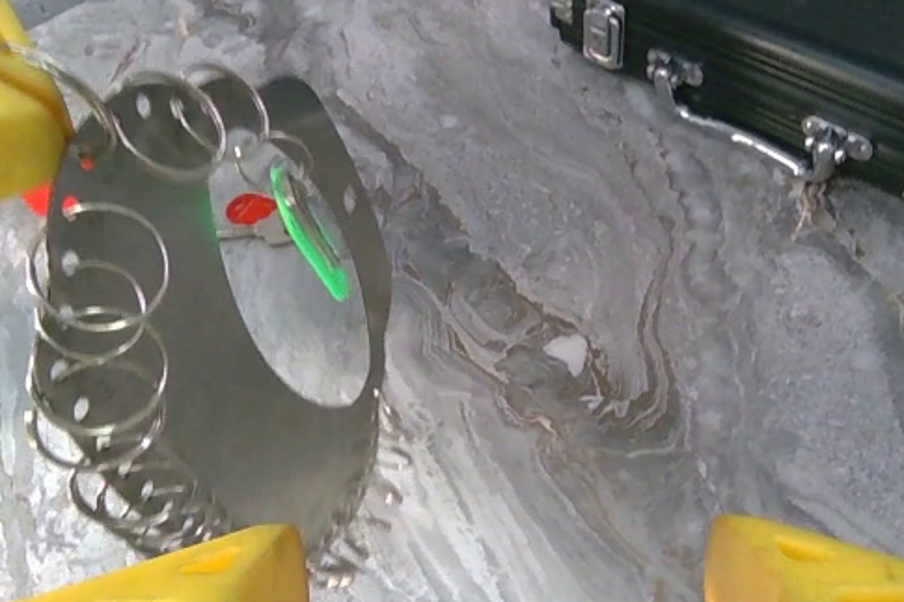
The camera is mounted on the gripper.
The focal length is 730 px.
**The red tag at (248, 209), relative to the gripper: left side or right side?**
left

**Going 10 centimeters along the direction the fingers point: short of the red tag at (248, 209) still? Write 1 for yes and 0 for no.**
1

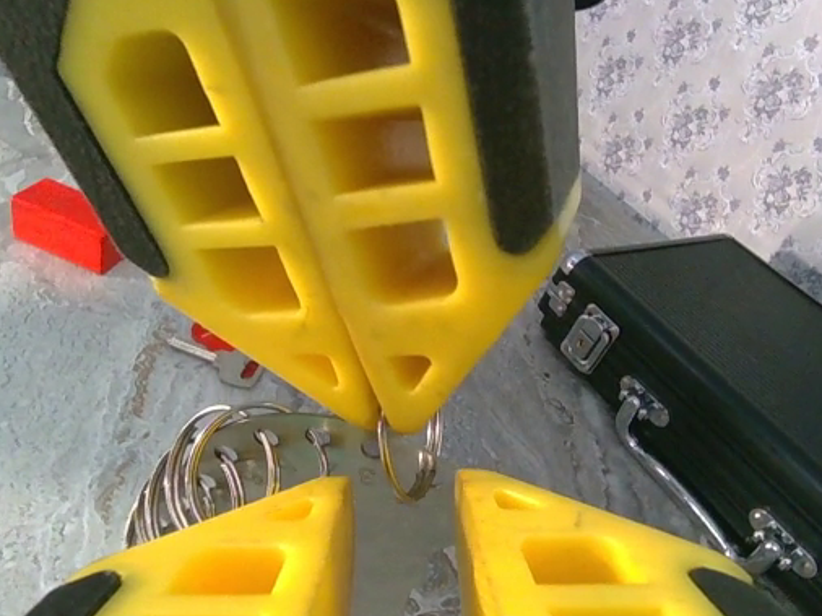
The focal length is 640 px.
**The red block at (56, 218), relative to the gripper: left side or right side?**
left

**Going 17 centimeters along the direction the fingers point: short of the red block at (56, 218) still? Write 1 for yes and 0 for no.**
1

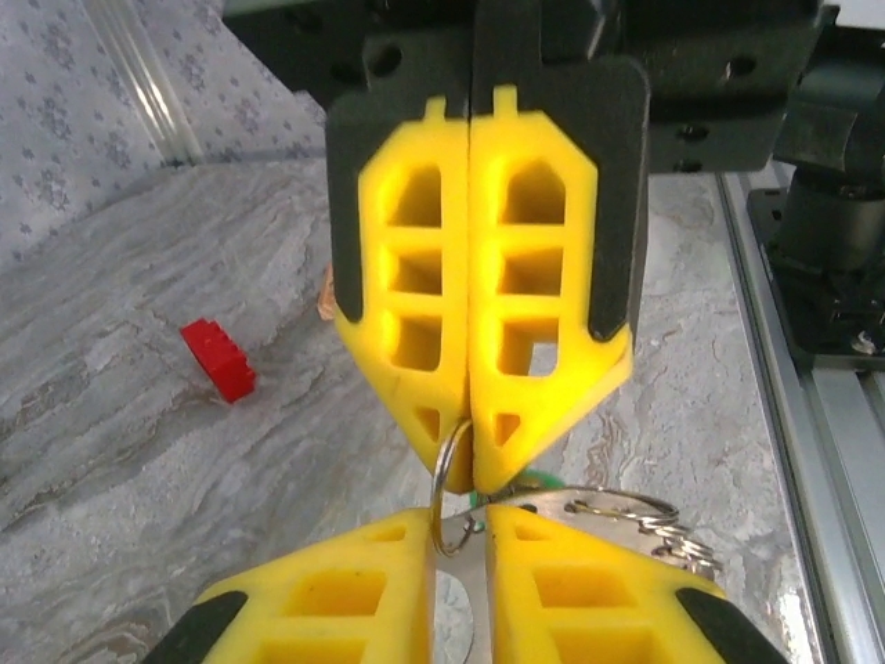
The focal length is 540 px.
**The red block, relative to the gripper: left side or right side?**
left

**Going 10 centimeters along the direction the fingers point: short of the red block still? Write 1 for yes and 0 for no.**
1

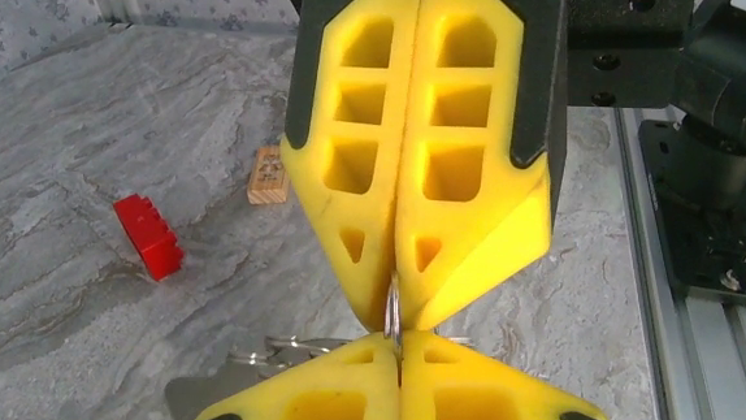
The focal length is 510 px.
**The red block at (154, 239), relative to the gripper: left side or right side?**
left

**Going 50 centimeters along the direction the fingers point: short of the red block at (154, 239) still? Write 1 for yes and 0 for no.**
0

